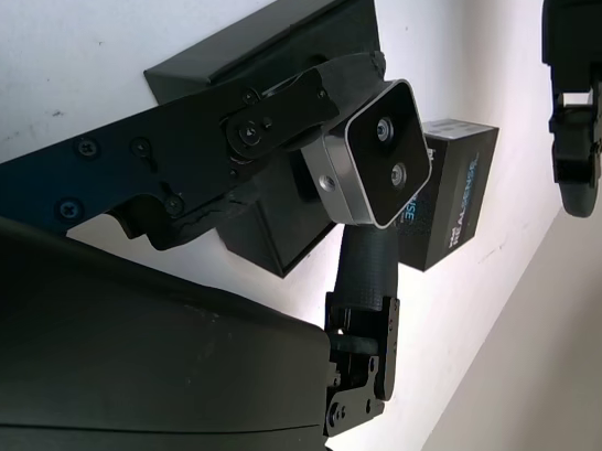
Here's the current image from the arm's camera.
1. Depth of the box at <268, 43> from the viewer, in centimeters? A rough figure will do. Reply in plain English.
The box at <268, 43> is at a depth of 14 centimeters.
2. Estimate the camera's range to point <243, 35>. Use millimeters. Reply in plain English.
Point <243, 35> sits 149 millimeters from the camera.
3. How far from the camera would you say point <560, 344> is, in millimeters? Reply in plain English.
From the viewpoint of this photo, point <560, 344> is 913 millimeters away.
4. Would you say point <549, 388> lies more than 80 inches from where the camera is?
no
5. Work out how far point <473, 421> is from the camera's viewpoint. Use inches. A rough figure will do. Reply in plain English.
The range from the camera to point <473, 421> is 33 inches.
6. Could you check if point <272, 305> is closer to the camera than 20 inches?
yes
